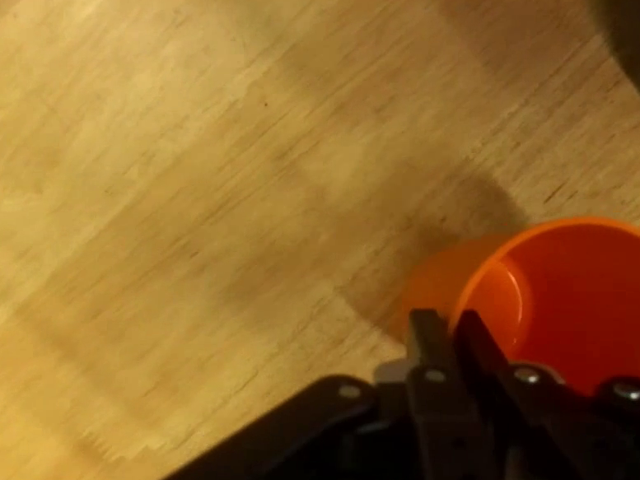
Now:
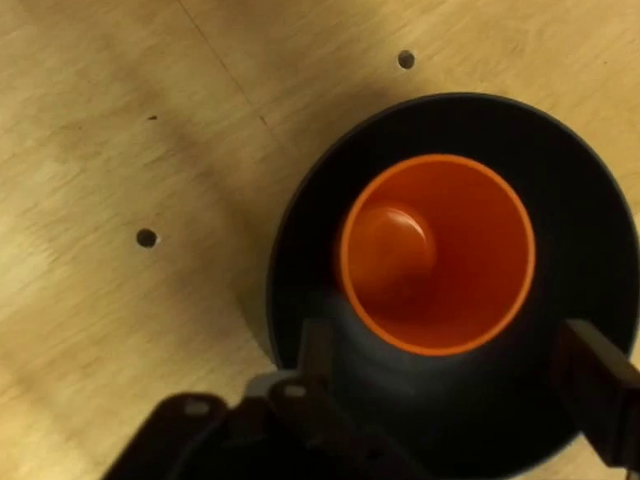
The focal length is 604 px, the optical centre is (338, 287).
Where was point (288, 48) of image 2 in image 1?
out of view
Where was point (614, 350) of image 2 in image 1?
on the gripper
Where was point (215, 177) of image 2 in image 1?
out of view
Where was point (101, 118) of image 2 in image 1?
out of view
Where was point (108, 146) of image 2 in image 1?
out of view
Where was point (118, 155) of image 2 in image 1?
out of view
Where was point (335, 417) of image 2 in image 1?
on the gripper
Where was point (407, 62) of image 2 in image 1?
out of view
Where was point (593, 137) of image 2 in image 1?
out of view
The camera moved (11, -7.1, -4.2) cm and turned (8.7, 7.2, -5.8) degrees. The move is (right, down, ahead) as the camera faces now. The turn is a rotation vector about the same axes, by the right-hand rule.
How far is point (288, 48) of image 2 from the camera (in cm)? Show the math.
Match in image 1: out of view, so can't triangulate
Depth ≈ 29.4 cm
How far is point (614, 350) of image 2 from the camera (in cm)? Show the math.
Match in image 1: it moves with the camera, so can't triangulate
Depth ≈ 14.2 cm
